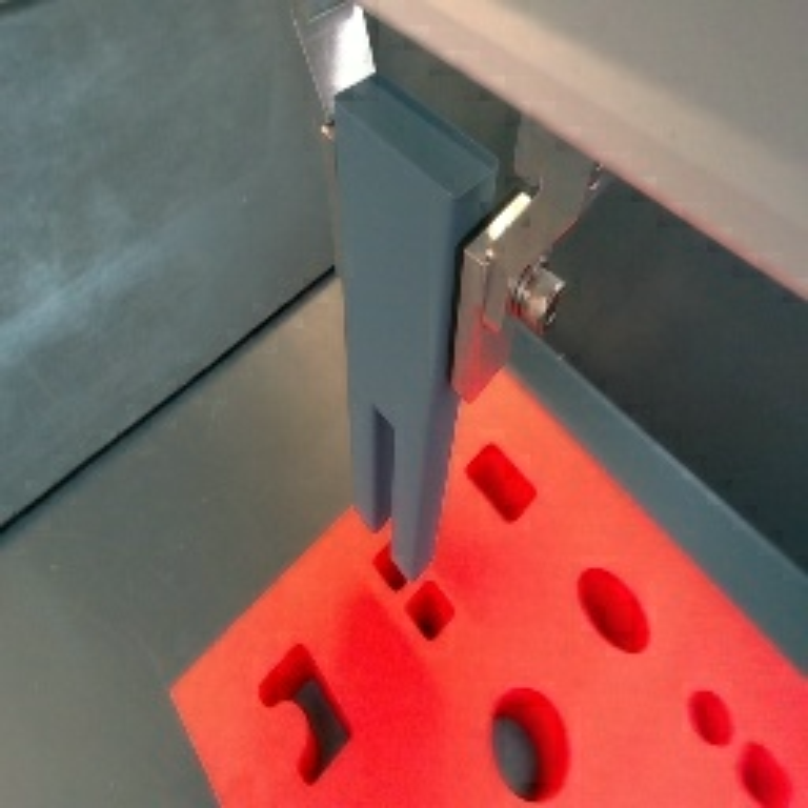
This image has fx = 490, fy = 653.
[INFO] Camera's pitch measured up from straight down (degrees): 36°
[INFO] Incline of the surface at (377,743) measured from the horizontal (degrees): 2°
